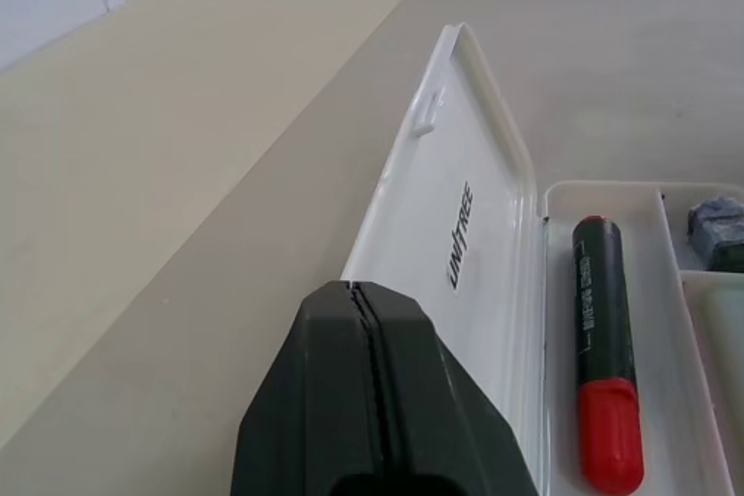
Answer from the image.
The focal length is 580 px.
### Let me know the depth of the red marker. Give it in centimeters. Tell me briefly.
The red marker is at a depth of 17.4 cm.

### How much is the width of the red marker (centimeters)? Tell me briefly.
The red marker is roughly 1.7 cm across.

